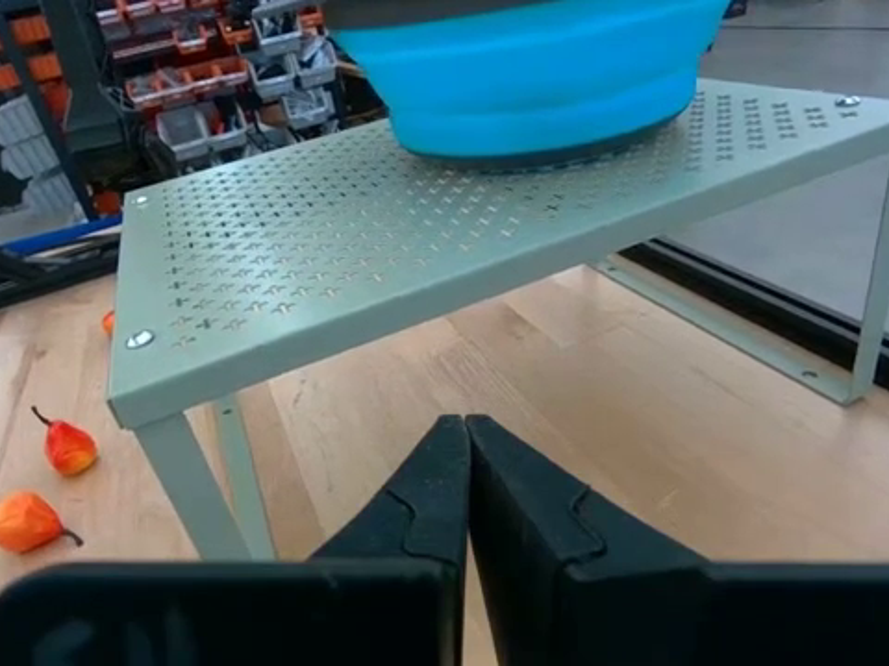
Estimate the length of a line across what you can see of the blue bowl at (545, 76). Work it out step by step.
True span ~ 12.9 cm
Edges: (383, 96), (699, 60)
Span in pixels = sqrt((699 - 383)**2 + (96 - 60)**2) = 318 px
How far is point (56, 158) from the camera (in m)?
2.451
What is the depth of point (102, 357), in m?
0.513
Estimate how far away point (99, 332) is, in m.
0.560
